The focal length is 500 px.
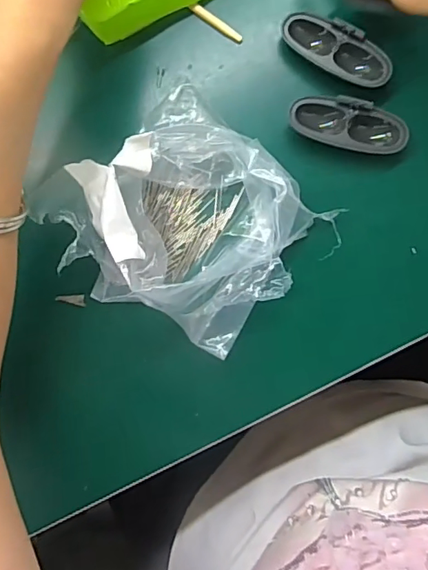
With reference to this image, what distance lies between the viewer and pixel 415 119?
11.84 inches

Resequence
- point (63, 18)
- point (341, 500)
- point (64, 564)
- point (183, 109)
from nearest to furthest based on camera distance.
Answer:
point (63, 18)
point (183, 109)
point (341, 500)
point (64, 564)

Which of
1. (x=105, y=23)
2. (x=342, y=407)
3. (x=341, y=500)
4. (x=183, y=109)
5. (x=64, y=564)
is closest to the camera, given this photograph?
(x=105, y=23)

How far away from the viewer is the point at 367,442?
402mm

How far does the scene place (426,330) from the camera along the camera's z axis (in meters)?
0.32

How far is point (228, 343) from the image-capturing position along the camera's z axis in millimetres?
302

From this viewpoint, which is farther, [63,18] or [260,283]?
[260,283]

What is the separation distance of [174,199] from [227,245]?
0.04m

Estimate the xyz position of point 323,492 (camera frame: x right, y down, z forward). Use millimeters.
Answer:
(71, 134, 355)

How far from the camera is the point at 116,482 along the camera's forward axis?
32.0 centimetres

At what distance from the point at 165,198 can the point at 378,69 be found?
0.15 metres

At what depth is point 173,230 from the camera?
12.28 inches

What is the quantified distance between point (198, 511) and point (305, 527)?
0.507 ft

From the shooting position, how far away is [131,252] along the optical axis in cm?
27.0

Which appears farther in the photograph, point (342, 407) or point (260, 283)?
point (342, 407)

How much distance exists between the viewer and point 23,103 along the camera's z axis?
0.22 metres

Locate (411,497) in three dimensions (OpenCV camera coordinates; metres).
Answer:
(0.113, 0.120, 0.316)

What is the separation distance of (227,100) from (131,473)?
24.0 centimetres

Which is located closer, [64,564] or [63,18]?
[63,18]

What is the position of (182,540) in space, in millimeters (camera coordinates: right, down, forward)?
(-28, 218, 465)

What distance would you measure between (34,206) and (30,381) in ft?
0.37

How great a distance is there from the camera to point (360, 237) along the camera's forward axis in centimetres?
32.5

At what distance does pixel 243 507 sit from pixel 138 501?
677 millimetres
